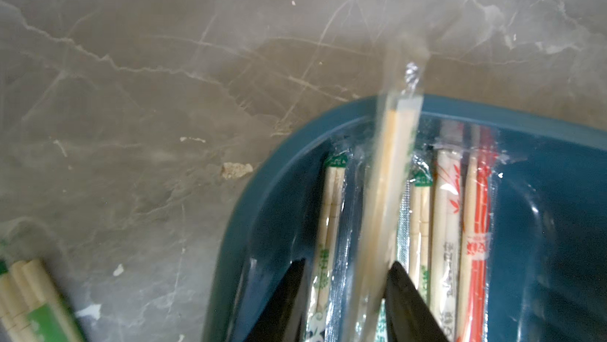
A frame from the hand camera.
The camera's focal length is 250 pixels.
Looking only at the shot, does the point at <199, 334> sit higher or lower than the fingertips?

lower

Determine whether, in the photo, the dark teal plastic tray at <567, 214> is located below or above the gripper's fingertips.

above

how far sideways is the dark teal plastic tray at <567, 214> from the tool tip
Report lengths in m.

0.111 metres right

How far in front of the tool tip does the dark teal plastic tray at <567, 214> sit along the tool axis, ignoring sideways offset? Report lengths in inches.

1.1 inches

